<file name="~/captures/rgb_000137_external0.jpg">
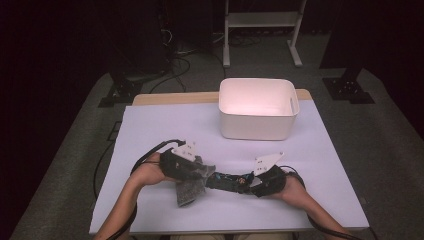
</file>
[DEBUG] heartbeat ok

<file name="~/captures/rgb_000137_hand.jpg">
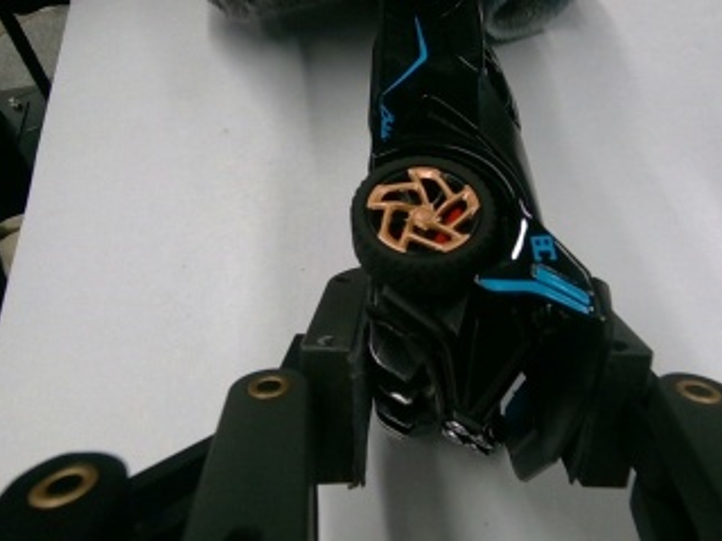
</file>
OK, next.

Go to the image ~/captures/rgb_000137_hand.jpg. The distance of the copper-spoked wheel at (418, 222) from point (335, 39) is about 174 millimeters.
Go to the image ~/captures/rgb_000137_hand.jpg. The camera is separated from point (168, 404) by 131 millimeters.
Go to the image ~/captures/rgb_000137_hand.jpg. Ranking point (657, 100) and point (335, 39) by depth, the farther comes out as point (335, 39).
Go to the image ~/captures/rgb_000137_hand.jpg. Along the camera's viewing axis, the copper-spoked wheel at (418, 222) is 60 millimeters out.
